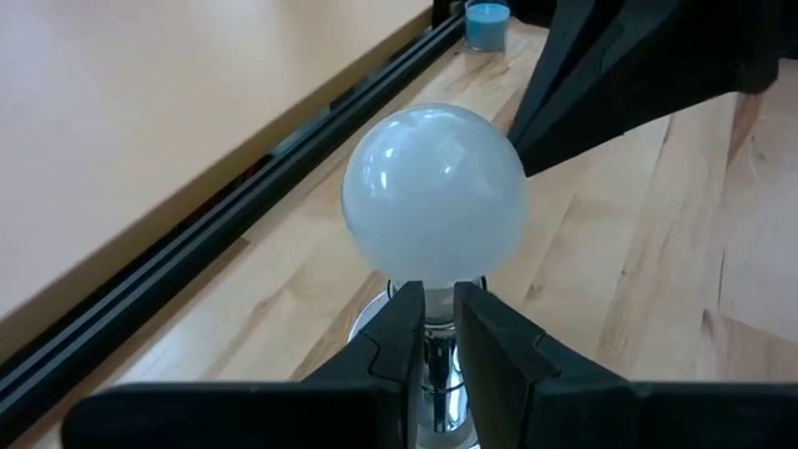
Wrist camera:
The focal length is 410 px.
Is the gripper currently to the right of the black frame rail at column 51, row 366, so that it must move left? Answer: Yes
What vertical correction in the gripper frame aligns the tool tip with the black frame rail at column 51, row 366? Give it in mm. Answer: 89 mm down
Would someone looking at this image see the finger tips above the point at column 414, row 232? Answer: No
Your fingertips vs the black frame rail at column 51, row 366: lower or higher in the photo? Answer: Higher
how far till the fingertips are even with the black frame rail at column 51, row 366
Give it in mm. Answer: 81 mm
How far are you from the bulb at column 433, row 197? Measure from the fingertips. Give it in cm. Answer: 2.8 cm
